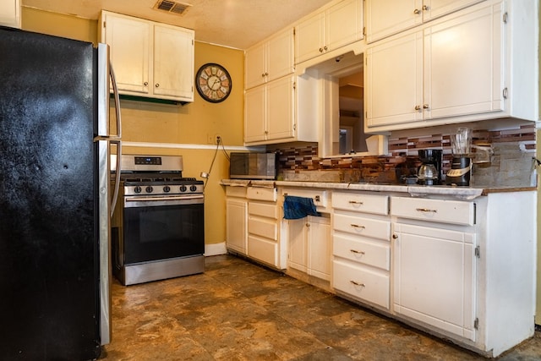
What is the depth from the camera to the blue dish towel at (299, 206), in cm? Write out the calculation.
Edge pixels: (283, 214), (320, 214)
Physical size parallel to the image plane ~ 32.4 cm
Size in the image = 320 - 283 = 37 px
Focal length ~ 350 px
Depth = focal length * physical size / size in the image = 350 * 32.4 / 37 = 306.5 cm
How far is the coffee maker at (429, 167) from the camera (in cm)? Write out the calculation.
Edge pixels: (429, 148), (429, 184)
Physical size parallel to the image plane ~ 25.0 cm
Size in the image = 184 - 148 = 36 px
Depth = focal length * physical size / size in the image = 350 * 25.0 / 36 = 243.1 cm
